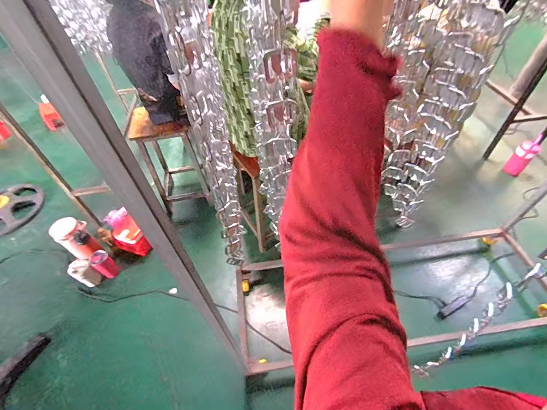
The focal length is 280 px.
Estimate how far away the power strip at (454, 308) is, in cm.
141.4
